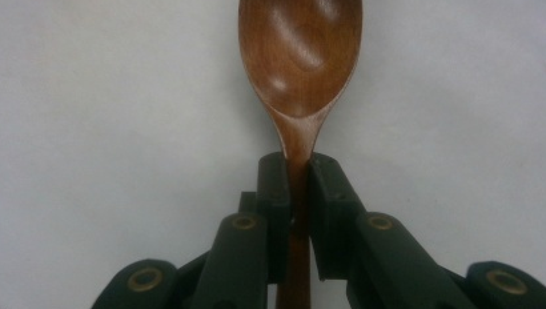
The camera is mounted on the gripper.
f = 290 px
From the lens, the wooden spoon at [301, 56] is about 8.3 centimeters away.
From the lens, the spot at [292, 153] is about 8.3 centimeters away.
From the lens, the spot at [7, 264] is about 12.0 centimeters away.
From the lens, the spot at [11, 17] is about 12.3 centimeters away.
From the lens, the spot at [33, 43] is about 12.3 centimeters away.
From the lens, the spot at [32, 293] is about 12.0 centimeters away.
